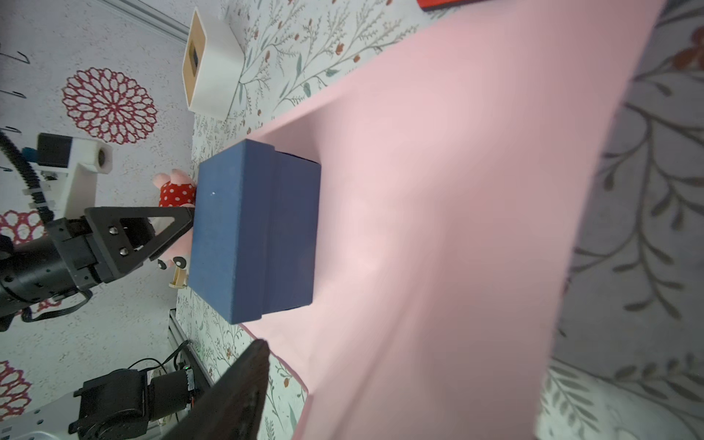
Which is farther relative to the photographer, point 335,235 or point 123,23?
point 123,23

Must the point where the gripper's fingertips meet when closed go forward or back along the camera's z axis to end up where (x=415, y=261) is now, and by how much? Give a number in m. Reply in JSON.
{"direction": "forward", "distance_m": 0.064}

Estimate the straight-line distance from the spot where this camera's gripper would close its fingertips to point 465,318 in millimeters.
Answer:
75

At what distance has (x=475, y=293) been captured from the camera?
0.436 feet

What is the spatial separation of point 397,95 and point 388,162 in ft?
0.152

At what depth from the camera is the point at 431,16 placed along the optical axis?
16.6 centimetres

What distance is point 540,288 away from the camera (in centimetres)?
11.4

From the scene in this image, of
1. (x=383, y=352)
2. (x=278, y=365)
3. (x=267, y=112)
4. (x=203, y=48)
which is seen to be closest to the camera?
(x=383, y=352)

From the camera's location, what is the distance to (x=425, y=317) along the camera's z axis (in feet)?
0.499

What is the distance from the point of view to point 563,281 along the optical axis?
0.108m

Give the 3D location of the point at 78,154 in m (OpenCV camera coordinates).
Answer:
(-0.266, -0.056, 0.242)

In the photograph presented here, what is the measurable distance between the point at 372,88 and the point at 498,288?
161 mm

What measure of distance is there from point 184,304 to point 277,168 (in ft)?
1.862

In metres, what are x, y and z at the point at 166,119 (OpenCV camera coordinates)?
(-0.515, -0.253, 0.694)

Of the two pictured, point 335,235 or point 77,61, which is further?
point 77,61

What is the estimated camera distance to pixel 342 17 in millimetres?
238

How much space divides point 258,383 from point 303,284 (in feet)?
0.454

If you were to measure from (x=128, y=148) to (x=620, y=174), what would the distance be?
0.885 m

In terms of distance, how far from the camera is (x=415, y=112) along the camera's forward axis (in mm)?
168

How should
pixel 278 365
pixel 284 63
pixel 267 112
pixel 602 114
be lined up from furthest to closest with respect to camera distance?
1. pixel 267 112
2. pixel 284 63
3. pixel 278 365
4. pixel 602 114

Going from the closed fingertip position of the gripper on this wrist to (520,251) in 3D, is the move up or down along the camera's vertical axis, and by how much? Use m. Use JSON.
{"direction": "up", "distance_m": 0.034}

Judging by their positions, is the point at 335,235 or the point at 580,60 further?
the point at 335,235

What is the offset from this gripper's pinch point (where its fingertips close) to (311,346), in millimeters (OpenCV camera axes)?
(-36, 63, 135)

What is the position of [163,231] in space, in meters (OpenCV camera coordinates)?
(-0.202, 0.017, 0.268)

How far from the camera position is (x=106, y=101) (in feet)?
2.001

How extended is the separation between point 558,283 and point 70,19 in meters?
0.975

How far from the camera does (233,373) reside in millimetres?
75
